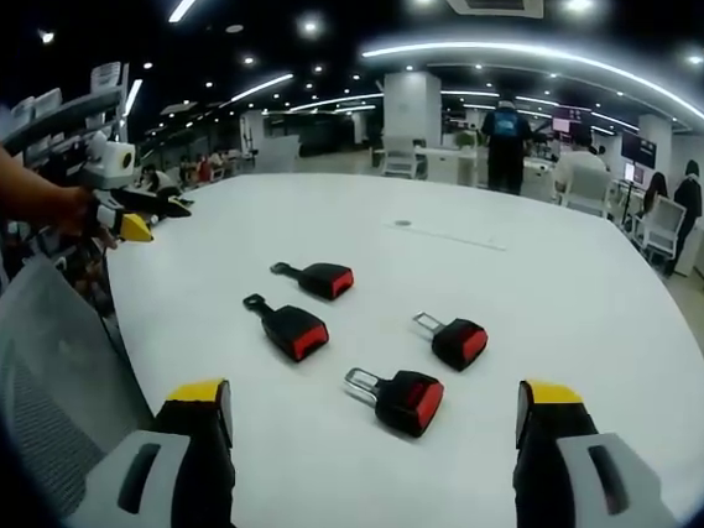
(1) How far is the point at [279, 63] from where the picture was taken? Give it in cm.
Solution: Approximately 407.8cm.
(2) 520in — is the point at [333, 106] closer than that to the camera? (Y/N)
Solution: Y
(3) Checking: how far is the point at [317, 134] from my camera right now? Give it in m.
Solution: I'd say 5.693m.
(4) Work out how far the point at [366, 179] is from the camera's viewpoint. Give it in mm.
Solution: That's 1225mm.
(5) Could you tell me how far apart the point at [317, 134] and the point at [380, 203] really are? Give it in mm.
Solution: It's about 5742mm.
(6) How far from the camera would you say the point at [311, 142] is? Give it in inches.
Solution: Its depth is about 218.4in.
